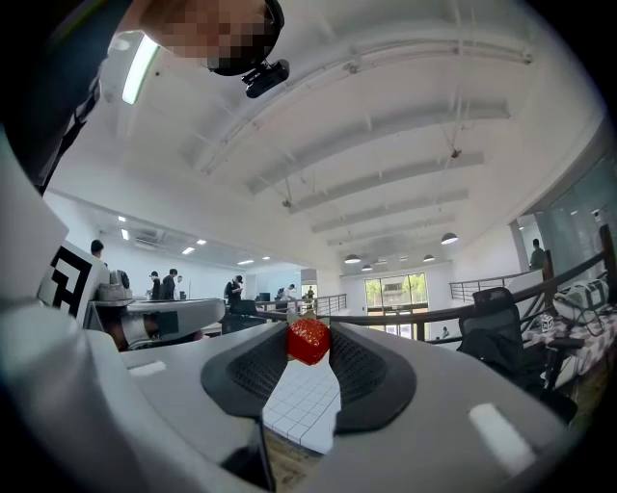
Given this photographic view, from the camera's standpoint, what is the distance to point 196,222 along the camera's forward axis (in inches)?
85.75

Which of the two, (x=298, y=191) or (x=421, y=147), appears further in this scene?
(x=298, y=191)

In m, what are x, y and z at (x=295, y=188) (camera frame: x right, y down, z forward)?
(-0.325, -1.484, 3.369)

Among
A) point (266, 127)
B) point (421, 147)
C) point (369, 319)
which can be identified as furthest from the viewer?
point (421, 147)

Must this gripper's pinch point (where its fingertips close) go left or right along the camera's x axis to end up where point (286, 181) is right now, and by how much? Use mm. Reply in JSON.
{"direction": "left", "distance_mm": 456}

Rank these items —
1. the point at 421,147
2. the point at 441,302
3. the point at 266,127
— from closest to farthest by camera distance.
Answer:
the point at 266,127 < the point at 421,147 < the point at 441,302

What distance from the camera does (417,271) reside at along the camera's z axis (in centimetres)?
553.7

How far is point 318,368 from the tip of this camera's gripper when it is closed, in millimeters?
942

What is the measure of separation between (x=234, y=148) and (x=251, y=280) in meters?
5.642

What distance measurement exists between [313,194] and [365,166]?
1.476 m

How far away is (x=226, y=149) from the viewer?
6.015ft

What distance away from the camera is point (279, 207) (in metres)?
3.974

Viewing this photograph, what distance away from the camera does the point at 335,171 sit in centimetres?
293.4

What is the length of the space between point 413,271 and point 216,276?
9.080 m

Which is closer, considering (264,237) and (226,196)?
(226,196)

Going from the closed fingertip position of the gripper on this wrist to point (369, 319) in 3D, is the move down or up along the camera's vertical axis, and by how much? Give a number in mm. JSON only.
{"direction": "down", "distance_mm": 486}

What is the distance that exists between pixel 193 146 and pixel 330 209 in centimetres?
366.6

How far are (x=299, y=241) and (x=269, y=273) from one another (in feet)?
8.249

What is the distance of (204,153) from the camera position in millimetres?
1817

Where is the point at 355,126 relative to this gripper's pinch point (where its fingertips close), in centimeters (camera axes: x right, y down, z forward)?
(74.7, -201.4, 175.3)

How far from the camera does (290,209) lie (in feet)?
13.807

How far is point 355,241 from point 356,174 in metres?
3.386

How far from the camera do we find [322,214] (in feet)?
15.098

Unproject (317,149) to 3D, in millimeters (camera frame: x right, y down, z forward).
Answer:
(158, -1797, 2321)

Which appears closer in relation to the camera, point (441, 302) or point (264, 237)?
point (264, 237)

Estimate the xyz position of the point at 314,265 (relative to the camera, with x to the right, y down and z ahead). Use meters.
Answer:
(0.219, 0.599, 5.370)

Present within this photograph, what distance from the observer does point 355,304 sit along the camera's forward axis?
6766mm
